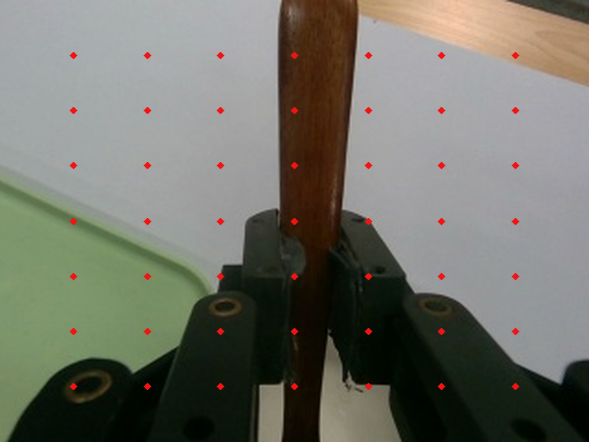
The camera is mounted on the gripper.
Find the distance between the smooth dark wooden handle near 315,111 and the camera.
~2.9 inches
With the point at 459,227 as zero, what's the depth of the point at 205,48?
~1.7 inches
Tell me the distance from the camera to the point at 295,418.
~4.0 inches
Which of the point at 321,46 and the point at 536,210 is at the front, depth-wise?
the point at 321,46
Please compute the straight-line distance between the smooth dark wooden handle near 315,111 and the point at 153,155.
~8.0 inches
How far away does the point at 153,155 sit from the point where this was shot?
~10.0 inches
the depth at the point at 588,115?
~11.5 inches
